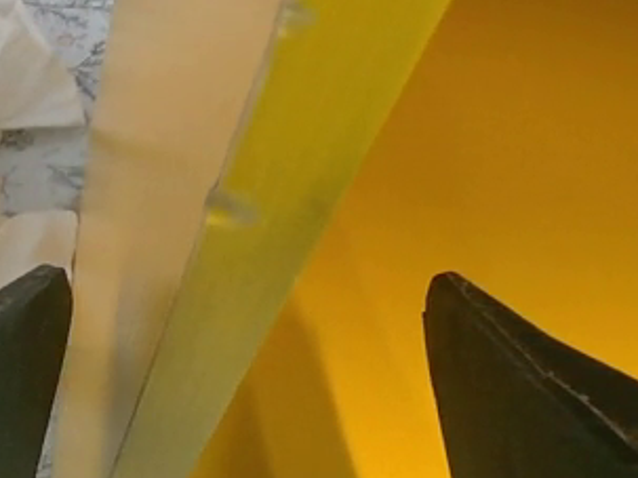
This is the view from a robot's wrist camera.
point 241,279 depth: 9 centimetres.
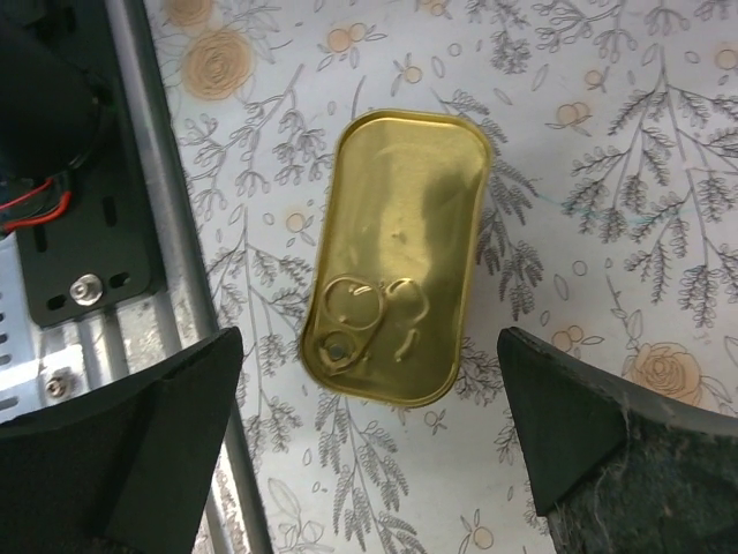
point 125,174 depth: 22 centimetres.
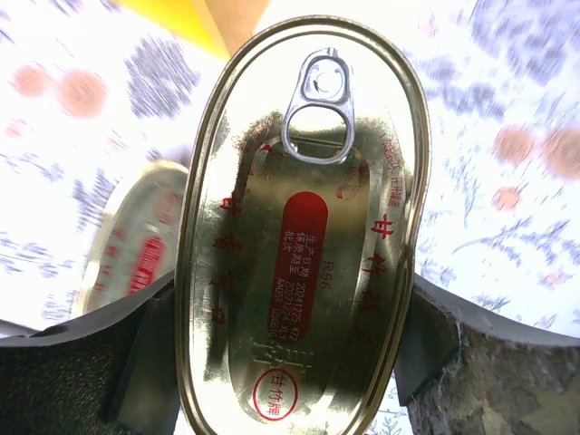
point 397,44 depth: 25 centimetres.
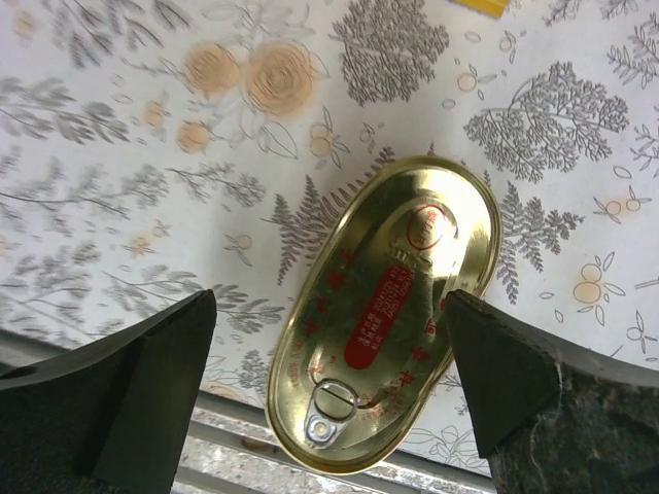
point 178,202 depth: 23 centimetres.
